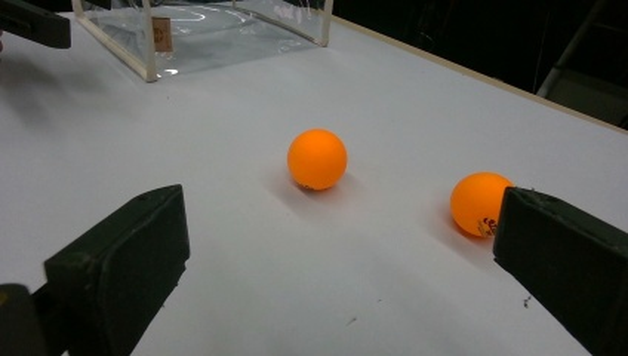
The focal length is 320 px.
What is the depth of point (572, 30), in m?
1.30
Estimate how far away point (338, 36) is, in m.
0.49
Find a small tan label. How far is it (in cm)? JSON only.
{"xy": [162, 36], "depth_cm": 29.9}
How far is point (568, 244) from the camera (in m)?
0.07
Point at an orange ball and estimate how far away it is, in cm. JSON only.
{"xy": [317, 152], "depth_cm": 20.0}
